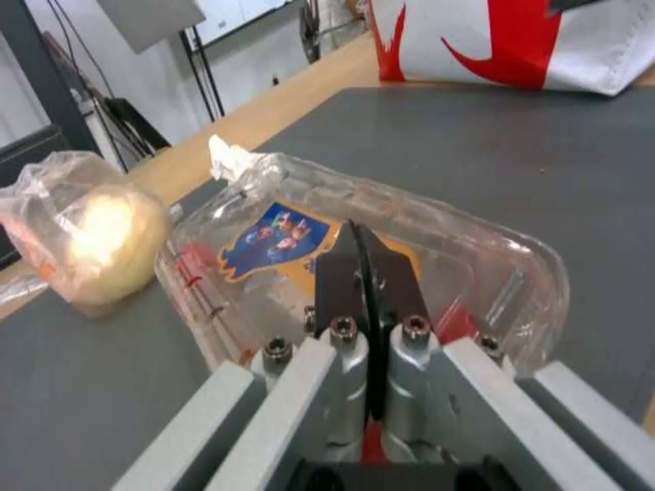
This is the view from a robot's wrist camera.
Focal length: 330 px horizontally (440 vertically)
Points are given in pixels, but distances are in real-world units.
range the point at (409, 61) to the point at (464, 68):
7 centimeters.
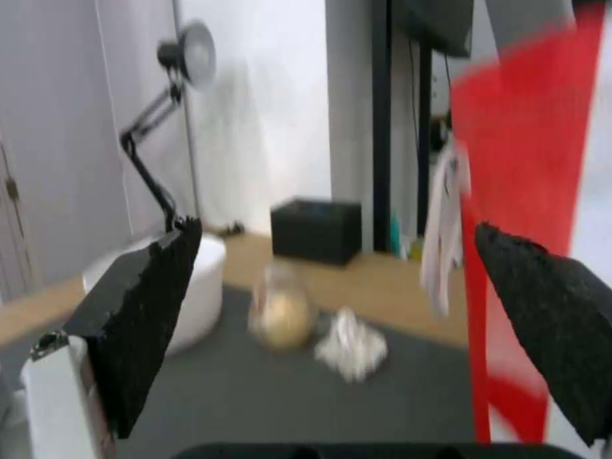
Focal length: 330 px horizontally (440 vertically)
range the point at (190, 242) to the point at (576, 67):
17 centimeters.
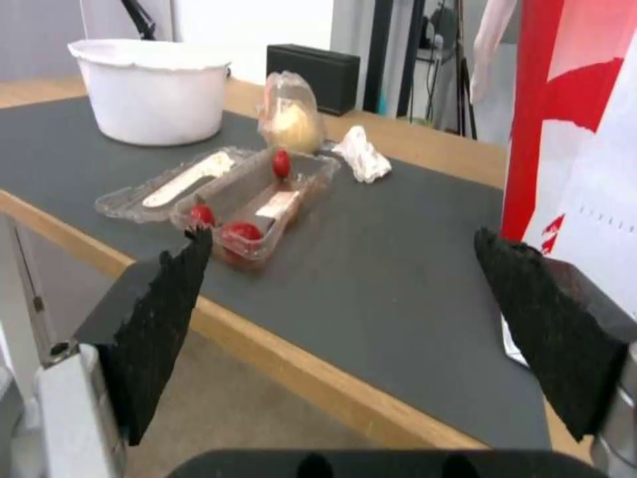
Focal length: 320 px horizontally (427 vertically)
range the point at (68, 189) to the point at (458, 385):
43 centimeters.
